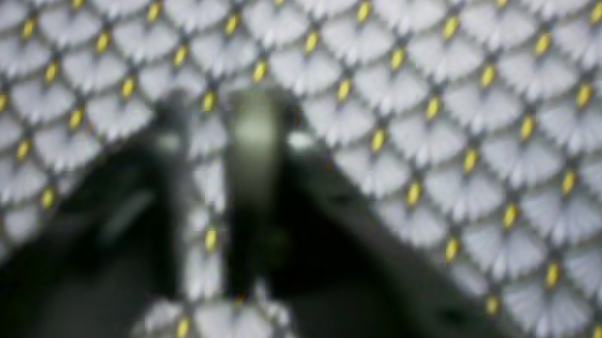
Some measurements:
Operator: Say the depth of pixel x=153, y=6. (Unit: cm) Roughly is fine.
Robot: I'd estimate 24 cm.
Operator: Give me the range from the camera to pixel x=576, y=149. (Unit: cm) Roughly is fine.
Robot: Depth: 24 cm.
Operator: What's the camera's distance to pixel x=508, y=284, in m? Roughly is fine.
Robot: It's 0.22 m away.
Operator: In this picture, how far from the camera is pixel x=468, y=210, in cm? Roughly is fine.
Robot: About 23 cm from the camera.
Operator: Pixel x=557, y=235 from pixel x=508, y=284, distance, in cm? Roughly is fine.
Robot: It's about 3 cm.
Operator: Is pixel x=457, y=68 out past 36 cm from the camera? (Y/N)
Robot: N.
